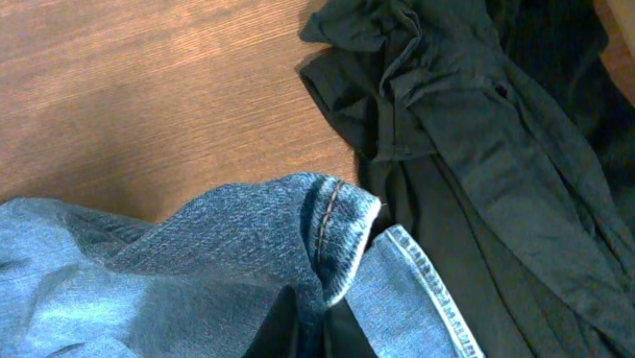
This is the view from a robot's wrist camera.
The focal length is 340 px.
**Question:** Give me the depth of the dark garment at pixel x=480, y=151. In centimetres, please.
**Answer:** ~29.8cm.

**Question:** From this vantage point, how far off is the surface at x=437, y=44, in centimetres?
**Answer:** ~30.1cm.

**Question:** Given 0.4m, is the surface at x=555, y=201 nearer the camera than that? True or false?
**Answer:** True.

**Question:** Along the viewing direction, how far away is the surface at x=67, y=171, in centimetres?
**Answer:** ~33.9cm.

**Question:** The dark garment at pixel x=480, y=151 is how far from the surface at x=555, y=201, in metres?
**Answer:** ~0.081m.

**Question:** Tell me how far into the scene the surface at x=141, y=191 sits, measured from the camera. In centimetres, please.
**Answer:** ~33.9cm.

